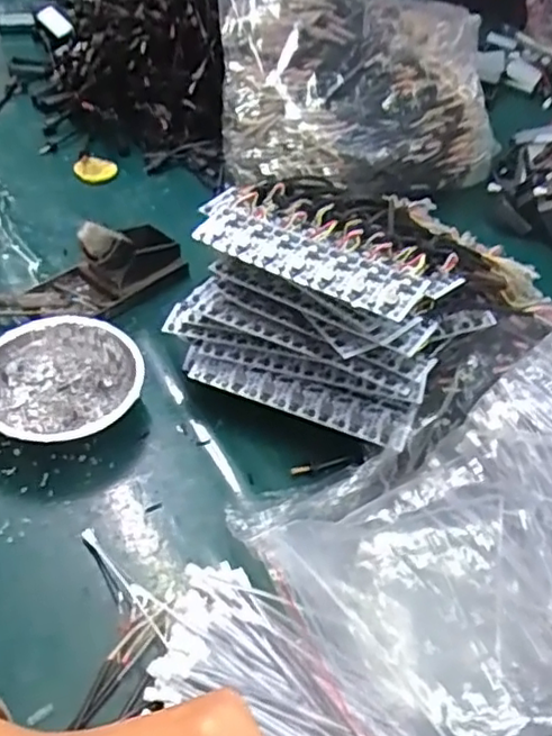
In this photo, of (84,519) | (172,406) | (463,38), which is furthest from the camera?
(463,38)

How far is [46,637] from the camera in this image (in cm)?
43.8

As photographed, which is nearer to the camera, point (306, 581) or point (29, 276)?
point (306, 581)

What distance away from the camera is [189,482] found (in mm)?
534

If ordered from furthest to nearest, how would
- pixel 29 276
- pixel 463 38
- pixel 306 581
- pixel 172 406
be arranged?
pixel 463 38 > pixel 29 276 > pixel 172 406 > pixel 306 581

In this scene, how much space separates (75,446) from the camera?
0.54 m

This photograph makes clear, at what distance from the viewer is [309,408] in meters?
0.54

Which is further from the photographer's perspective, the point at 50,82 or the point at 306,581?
the point at 50,82

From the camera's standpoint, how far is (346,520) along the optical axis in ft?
1.55

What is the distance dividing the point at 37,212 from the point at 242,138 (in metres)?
0.23

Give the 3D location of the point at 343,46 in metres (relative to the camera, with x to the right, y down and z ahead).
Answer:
(0.071, -0.339, 0.740)

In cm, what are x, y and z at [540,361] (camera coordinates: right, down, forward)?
(19.9, -0.5, 53.8)

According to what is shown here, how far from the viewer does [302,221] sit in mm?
521

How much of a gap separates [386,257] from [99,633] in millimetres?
312

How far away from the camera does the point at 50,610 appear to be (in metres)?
0.45

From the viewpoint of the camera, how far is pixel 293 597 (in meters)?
0.45

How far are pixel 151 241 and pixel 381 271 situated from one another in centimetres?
27.4

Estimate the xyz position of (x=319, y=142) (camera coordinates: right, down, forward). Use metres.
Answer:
(0.046, -0.237, 0.735)

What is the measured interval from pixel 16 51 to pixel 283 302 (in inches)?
27.80

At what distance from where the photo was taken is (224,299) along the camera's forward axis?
1.807 feet

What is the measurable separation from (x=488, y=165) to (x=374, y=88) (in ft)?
0.58

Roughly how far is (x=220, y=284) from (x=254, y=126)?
0.26m

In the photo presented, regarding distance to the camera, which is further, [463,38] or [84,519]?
[463,38]
